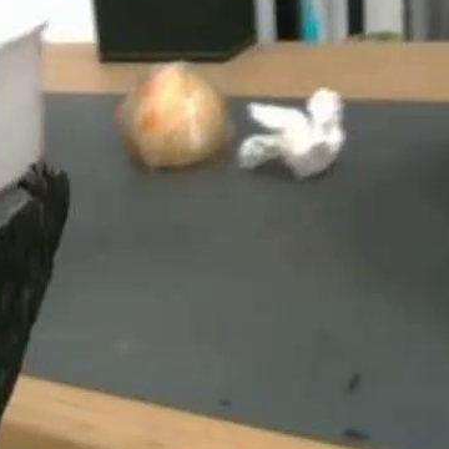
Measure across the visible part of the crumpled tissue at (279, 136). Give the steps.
Real size ≈ 8.0 cm
Edges: (243, 140), (344, 130)
Size in the image = sqrt((344 - 243)^2 + (140 - 130)^2) = 101 px
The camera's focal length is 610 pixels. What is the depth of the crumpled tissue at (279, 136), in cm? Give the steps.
Depth = focal length * real size / size in the image = 610 * 8.0 / 101 = 48.3 cm
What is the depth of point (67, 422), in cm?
27.9
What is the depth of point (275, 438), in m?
0.260
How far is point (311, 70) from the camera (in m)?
0.717
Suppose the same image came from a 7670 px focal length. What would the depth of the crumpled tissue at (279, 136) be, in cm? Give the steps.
Depth = focal length * real size / size in the image = 7670 * 8.0 / 101 = 607.5 cm
